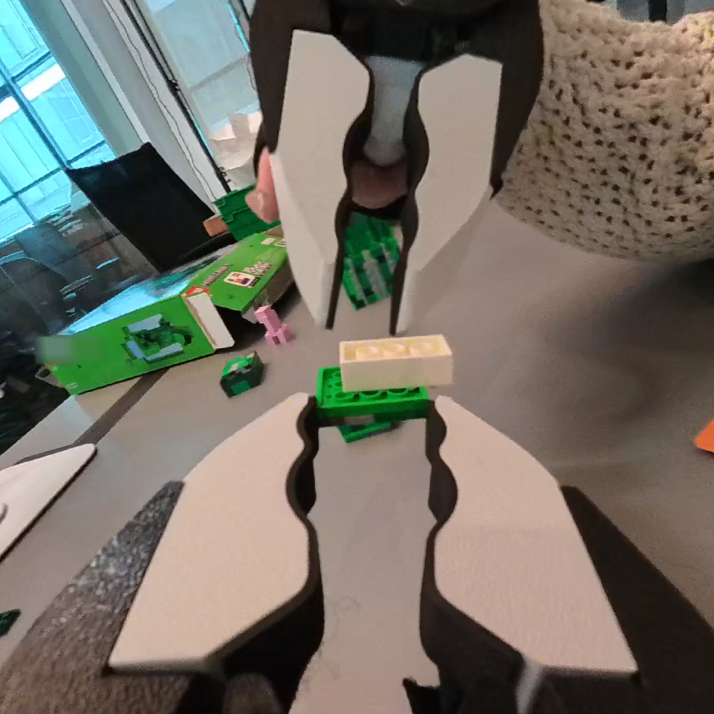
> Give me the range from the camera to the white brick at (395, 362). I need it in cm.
Its depth is about 13.3 cm.
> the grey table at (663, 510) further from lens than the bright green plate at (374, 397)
Yes
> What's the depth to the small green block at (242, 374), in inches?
I'd estimate 16.7 in.
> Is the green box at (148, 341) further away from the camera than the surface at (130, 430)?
Yes
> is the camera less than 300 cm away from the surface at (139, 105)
No
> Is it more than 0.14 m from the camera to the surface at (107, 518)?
Yes
